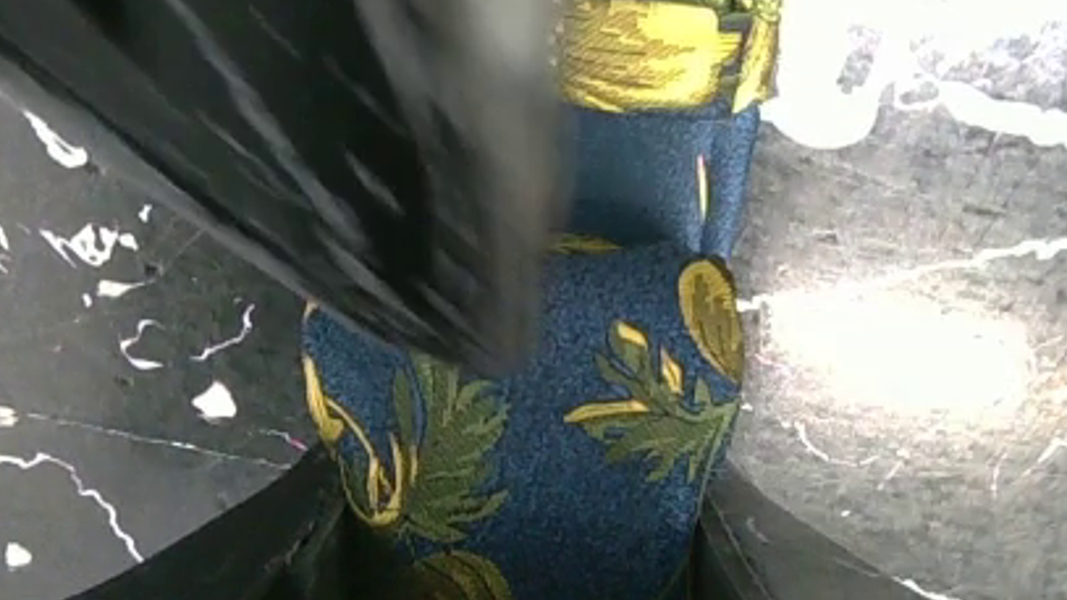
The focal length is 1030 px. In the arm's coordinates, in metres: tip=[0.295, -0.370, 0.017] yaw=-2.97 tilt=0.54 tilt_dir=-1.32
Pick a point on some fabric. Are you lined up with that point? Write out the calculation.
Fabric: at (528, 501)
Spot straight below the gripper: (533, 432)
Offset right in the picture: about 0.002 m
Offset up in the picture: about 0.016 m (measured parallel to the ground, though from here the point appears below the landing spot)
Picture right, in the arm's axes = (cos(yaw), sin(yaw)) = (cos(-2.97), sin(-2.97)) = (-0.985, -0.171)
Picture up, in the arm's axes = (-sin(yaw), cos(yaw)) = (0.171, -0.985)
Move = offset right * picture right + offset up * picture up = 0.002 * (-0.985, -0.171) + 0.016 * (0.171, -0.985) = (0.001, -0.016) m
Target = tip + move = (0.295, -0.370) + (0.001, -0.016) = (0.296, -0.386) m
Distance to move = sqrt(0.001^2 + (-0.016)^2) = 0.016 m
Lined up (within 0.02 m)? 0.016 < 0.02, so yes
